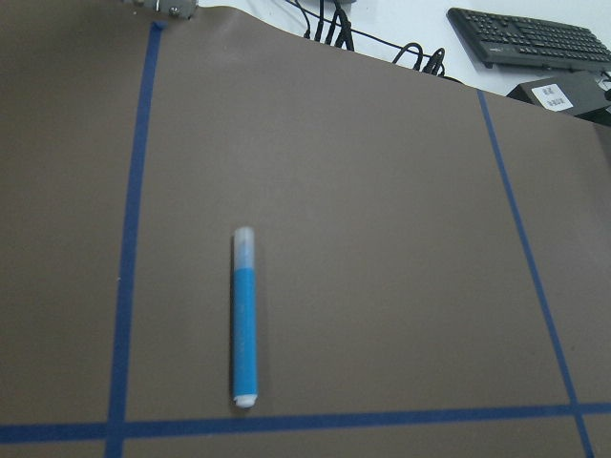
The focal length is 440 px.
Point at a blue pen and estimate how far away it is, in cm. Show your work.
Position in the image: (244, 291)
Edge pixels: (243, 227), (245, 407)
Apparent size = √((245 − 243)² + (407 − 227)²) = 180 px
Real size ≈ 13.2 cm
Distance = focal length × real size ÷ apparent size = 440 × 13.2 ÷ 180 = 32.3 cm
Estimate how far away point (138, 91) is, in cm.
38.1
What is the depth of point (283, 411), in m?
0.31
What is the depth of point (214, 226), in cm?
35.1
